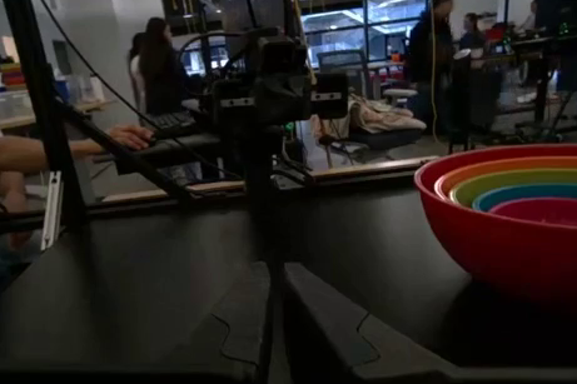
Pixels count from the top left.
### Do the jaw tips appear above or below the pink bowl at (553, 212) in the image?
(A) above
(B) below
(B)

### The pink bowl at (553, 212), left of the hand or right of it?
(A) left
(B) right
(B)

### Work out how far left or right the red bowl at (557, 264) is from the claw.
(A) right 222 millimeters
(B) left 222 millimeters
(A)

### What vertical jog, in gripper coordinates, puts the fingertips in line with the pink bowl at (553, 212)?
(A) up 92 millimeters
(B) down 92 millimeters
(B)

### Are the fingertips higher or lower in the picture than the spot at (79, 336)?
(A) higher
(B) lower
(A)

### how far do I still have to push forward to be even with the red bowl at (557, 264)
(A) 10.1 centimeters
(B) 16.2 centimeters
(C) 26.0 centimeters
(B)

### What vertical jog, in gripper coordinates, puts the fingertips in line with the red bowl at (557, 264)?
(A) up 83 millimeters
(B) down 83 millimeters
(B)

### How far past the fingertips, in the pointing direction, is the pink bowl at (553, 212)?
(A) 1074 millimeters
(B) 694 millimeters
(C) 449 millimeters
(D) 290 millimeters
(D)

